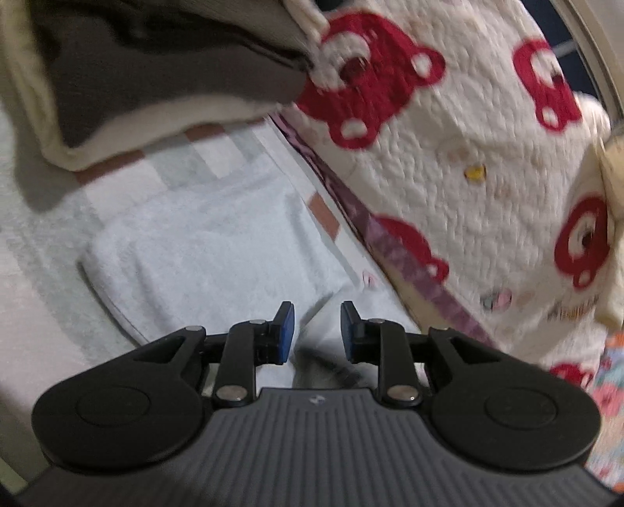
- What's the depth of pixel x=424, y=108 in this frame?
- 410 millimeters, roughly.
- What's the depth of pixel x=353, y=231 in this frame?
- 514 millimeters, roughly.
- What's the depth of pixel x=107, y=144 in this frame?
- 130 millimeters, roughly.
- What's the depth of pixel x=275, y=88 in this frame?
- 287 millimeters, roughly.
